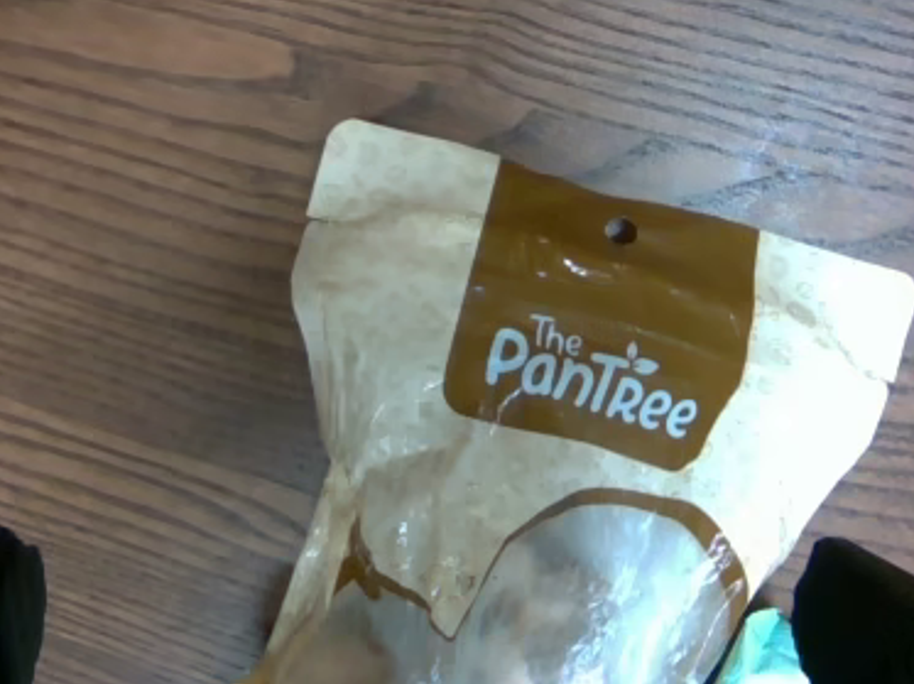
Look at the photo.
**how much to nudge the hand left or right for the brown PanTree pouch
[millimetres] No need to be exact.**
right: 45 millimeters

